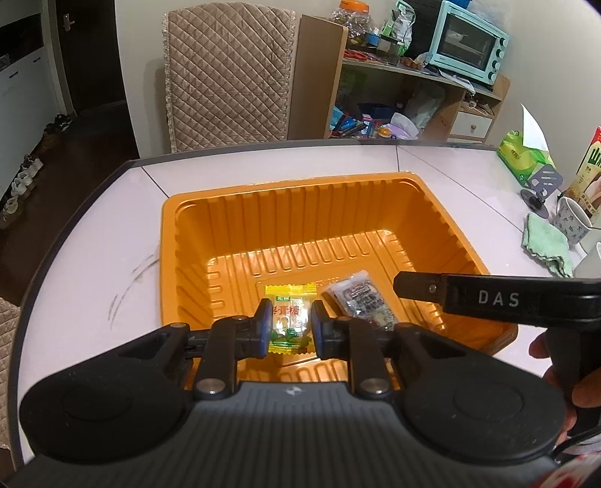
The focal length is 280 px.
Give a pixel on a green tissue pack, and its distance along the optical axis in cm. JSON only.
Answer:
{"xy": [522, 158], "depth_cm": 46.7}

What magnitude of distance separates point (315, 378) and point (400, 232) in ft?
0.64

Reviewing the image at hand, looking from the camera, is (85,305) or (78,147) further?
(78,147)

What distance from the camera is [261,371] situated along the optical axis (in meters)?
0.21

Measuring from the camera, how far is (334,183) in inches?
10.72

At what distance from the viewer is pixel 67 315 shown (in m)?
0.21

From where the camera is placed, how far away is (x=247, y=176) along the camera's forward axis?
0.37 m

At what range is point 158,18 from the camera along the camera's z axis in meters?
0.72

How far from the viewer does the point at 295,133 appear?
1.21 meters

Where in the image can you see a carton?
(590, 169)

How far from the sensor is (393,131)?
1.04 metres

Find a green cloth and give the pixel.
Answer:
[546,244]

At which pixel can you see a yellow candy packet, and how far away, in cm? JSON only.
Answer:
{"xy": [289, 300], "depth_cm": 14.8}

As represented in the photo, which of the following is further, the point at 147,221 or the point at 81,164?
the point at 81,164

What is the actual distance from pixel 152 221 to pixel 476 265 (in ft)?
1.15

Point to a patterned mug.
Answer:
[571, 222]

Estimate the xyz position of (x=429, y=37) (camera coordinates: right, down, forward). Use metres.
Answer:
(0.527, -0.782, 0.787)

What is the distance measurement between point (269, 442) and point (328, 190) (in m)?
0.25

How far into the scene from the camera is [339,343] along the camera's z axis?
9.8 centimetres

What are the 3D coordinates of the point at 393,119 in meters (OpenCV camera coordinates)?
(0.418, -0.495, 1.051)

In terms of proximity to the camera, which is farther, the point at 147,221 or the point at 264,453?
the point at 147,221

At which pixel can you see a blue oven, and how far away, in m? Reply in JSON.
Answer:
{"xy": [469, 41], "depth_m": 0.793}

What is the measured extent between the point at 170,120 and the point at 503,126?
57.25 inches
